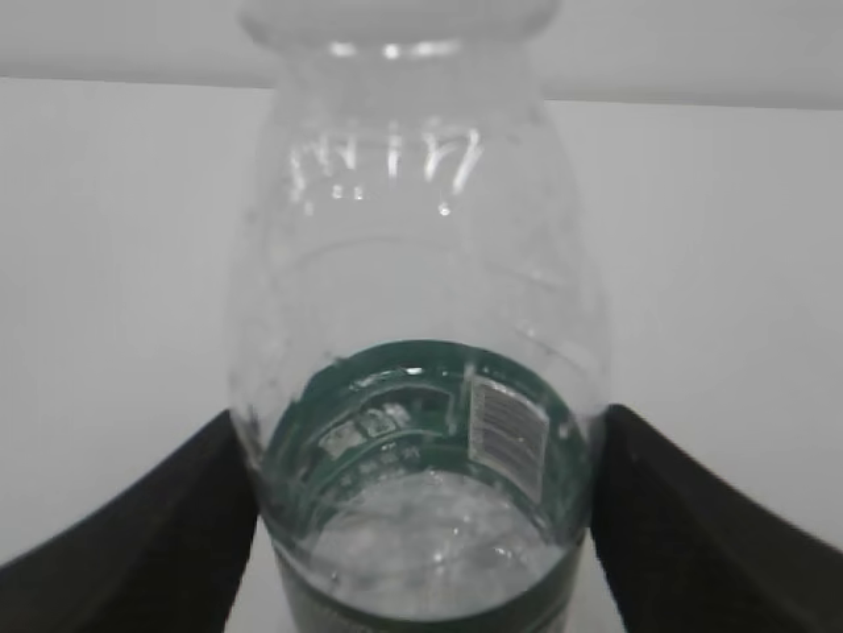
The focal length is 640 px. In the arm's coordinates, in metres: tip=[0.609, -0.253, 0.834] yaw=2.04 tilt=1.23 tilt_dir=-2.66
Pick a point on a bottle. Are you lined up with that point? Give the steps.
Bottle: pixel (378, 135)
Going straight down, the gripper lands at: (423, 601)
Offset right in the image ≈ -0.023 m
Offset up in the image ≈ 0.289 m
Image right, in the arm's axes = (cos(yaw), sin(yaw)) = (cos(2.04), sin(2.04)) = (-0.452, 0.892)
Image up, in the arm's axes = (-sin(yaw), cos(yaw)) = (-0.892, -0.452)
Move = offset right × image right + offset up × image up = -0.023 × (-0.452, 0.892) + 0.289 × (-0.892, -0.452) = (-0.247, -0.151) m
Goal = tip + move = (0.609, -0.253) + (-0.247, -0.151) = (0.362, -0.404) m
Length of the move = √((-0.247)² + (-0.151)²) = 0.289 m
Lined up (within 0.02 m)? 0.289 ≥ 0.02, so no
